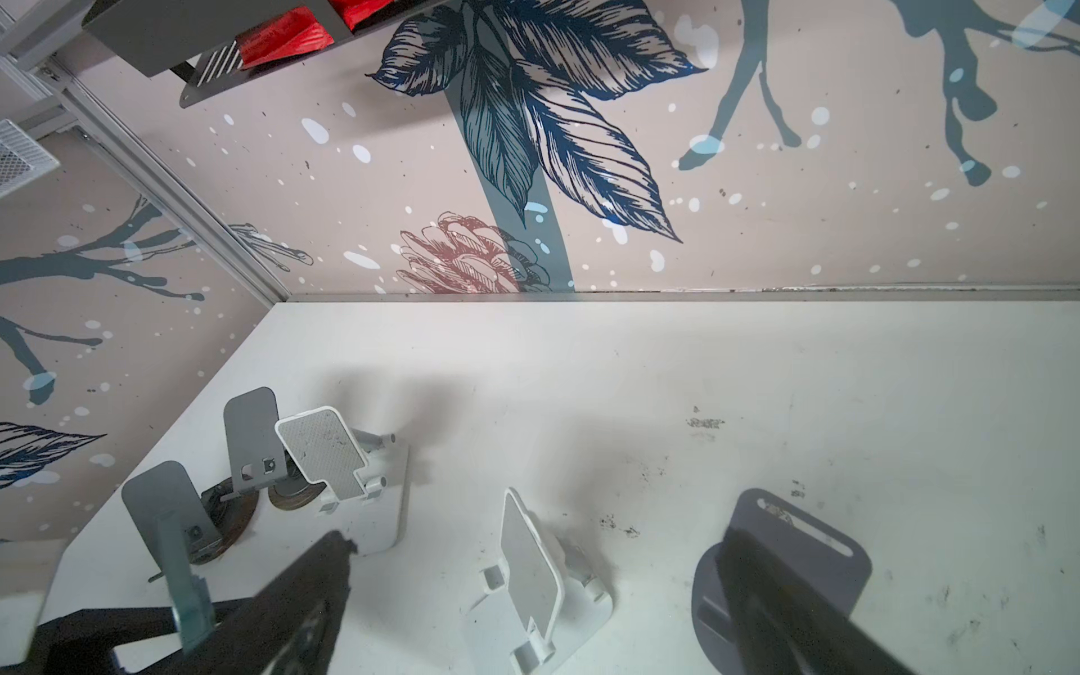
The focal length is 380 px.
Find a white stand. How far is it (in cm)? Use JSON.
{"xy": [532, 573], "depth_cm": 22.0}
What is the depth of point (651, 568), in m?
0.29
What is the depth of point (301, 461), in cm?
35.3
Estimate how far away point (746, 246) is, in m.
0.42
